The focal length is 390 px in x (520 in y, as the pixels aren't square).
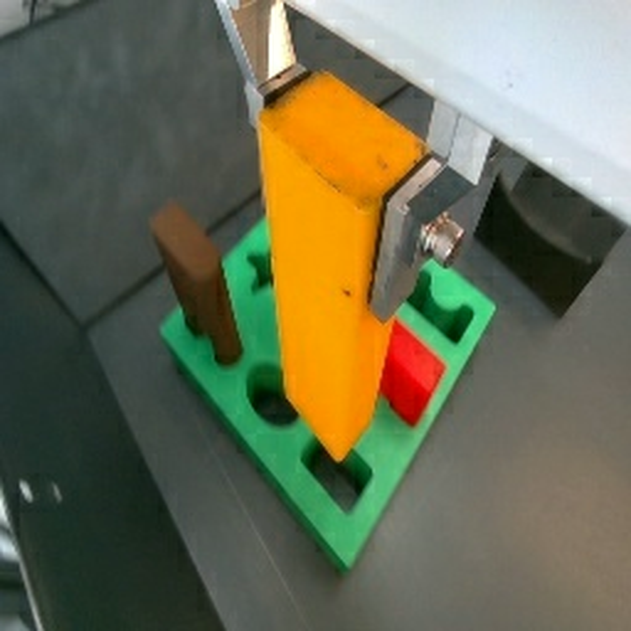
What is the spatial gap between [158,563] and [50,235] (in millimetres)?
275

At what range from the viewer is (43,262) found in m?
0.393

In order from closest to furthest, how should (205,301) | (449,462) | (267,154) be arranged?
(267,154), (205,301), (449,462)

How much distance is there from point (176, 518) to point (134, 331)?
0.534 feet

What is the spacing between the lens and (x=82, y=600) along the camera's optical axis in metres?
0.212

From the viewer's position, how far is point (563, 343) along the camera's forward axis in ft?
1.348

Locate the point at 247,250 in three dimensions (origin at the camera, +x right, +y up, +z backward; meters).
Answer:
(-0.062, 0.053, -0.400)

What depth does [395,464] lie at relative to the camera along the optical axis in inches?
12.23

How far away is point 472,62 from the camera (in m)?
0.069

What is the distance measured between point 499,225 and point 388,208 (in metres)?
0.389

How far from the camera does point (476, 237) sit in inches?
18.48

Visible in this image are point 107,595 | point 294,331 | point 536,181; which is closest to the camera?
point 294,331

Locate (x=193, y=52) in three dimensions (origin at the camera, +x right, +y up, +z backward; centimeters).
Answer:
(-13.1, 22.8, -43.9)

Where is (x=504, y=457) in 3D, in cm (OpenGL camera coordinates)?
(18.5, -9.9, -36.2)

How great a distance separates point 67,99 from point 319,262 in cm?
38.5

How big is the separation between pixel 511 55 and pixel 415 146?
0.170 feet

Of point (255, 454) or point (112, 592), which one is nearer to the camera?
point (112, 592)

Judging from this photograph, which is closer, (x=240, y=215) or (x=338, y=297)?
(x=338, y=297)

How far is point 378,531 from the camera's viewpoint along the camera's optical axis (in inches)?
13.24

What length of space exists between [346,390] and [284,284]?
1.77 inches

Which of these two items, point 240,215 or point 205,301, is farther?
point 240,215

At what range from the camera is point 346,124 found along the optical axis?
0.122m

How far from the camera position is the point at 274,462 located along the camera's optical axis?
31.2 centimetres
